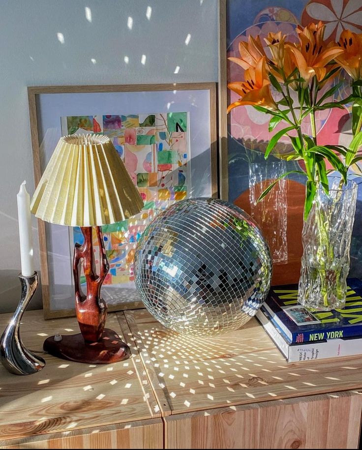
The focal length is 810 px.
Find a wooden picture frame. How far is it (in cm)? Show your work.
Location: (108, 92)
Edge pixels: (43, 309), (159, 84)
Size in pixels = sqrt((159 - 43)**2 + (309 - 84)**2) = 253 px
True size ~ 56.2 cm
Distance from the camera = focal length * true size / size in pixels = 810 * 56.2 / 253 = 179.9 cm
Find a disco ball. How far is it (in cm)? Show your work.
Location: (202, 267)
Edge pixels: (175, 203), (230, 330)
Size in pixels = sqrt((230 - 175)**2 + (330 - 203)**2) = 138 px
True size ~ 28.3 cm
Distance from the camera = focal length * true size / size in pixels = 810 * 28.3 / 138 = 166.1 cm
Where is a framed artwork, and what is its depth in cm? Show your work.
Location: (146, 154)
Edge pixels: (53, 317), (164, 85)
Size in pixels = sqrt((164 - 53)**2 + (317 - 85)**2) = 257 px
True size ~ 58.3 cm
Distance from the camera = focal length * true size / size in pixels = 810 * 58.3 / 257 = 183.7 cm
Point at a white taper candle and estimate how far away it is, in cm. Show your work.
Location: (25, 231)
Edge pixels: (23, 181), (28, 276)
Size in pixels = sqrt((28 - 23)**2 + (276 - 181)**2) = 95 px
True size ~ 19.0 cm
Distance from the camera = focal length * true size / size in pixels = 810 * 19.0 / 95 = 162.0 cm
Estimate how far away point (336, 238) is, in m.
1.784
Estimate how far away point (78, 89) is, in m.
1.770
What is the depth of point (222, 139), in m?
1.868
